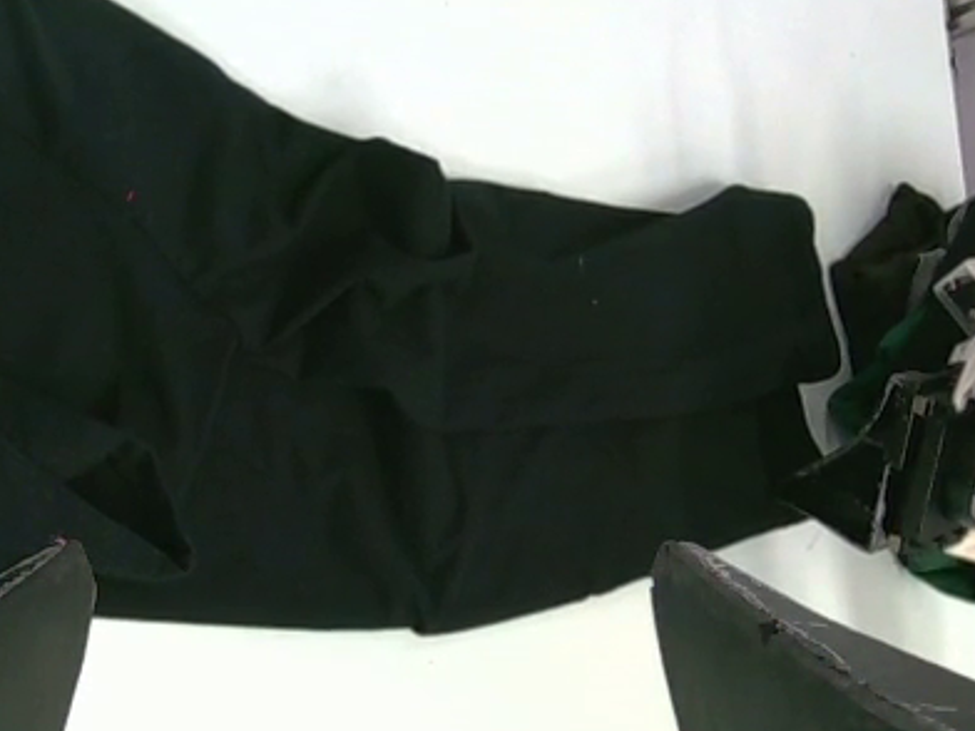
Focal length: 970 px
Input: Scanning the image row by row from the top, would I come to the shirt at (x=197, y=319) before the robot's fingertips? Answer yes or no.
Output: Yes
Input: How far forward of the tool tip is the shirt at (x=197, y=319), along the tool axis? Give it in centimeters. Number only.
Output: 20.5
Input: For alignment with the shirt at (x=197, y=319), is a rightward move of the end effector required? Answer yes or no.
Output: No
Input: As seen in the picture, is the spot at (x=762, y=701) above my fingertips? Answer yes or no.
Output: No
